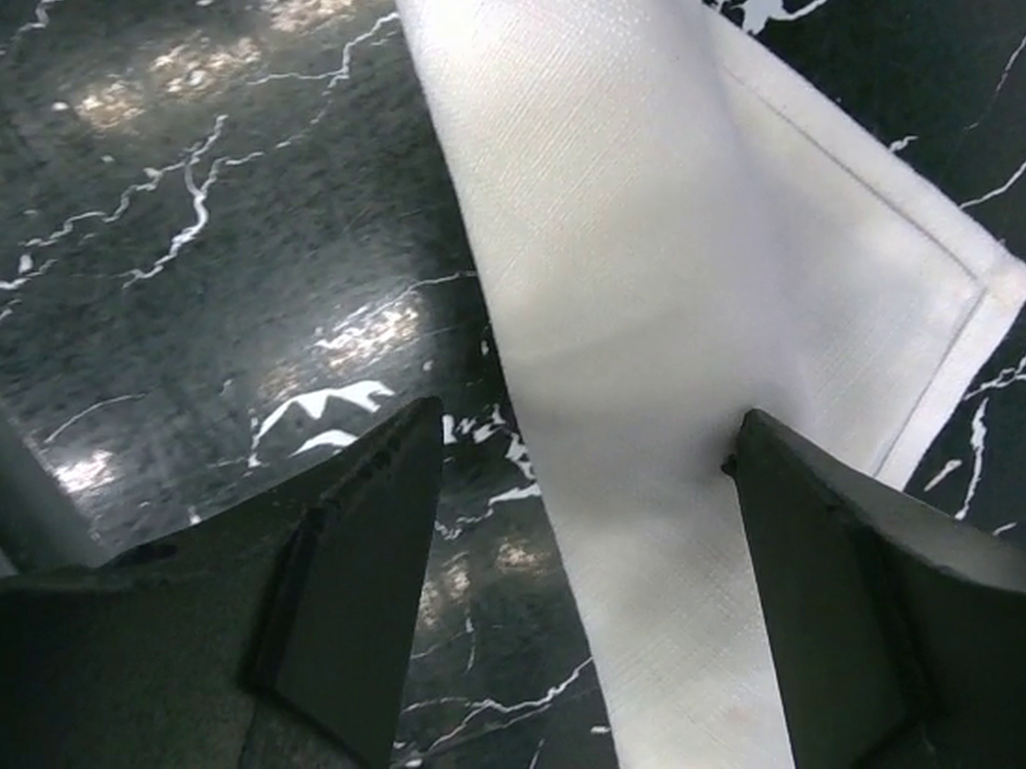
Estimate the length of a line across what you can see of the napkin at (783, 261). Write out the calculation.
Actual size ≈ 10.8 cm
Opposite edges: (498, 344), (958, 211)
Size in pixels = √((958 - 498)² + (344 - 211)²) = 479 px
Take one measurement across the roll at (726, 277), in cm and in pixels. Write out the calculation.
Actual size ≈ 10.8 cm
Opposite edges: (498, 344), (959, 210)
Size in pixels = √((959 - 498)² + (344 - 210)²) = 480 px
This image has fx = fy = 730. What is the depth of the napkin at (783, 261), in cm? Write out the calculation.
Distance from the camera = focal length · actual size / size in pixels = 730 · 10.8 / 479 = 16.5 cm
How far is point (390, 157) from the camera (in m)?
0.16
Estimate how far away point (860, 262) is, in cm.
16.7
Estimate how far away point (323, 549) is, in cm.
8.6
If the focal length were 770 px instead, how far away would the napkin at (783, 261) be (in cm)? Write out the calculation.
Distance from the camera = focal length · actual size / size in pixels = 770 · 10.8 / 479 = 17.4 cm
